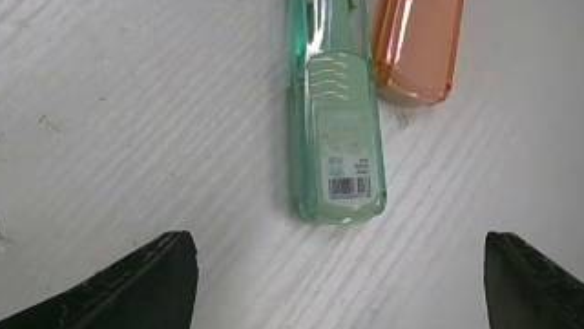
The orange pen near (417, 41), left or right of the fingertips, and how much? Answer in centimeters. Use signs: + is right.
2.3

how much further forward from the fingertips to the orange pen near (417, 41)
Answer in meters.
0.086

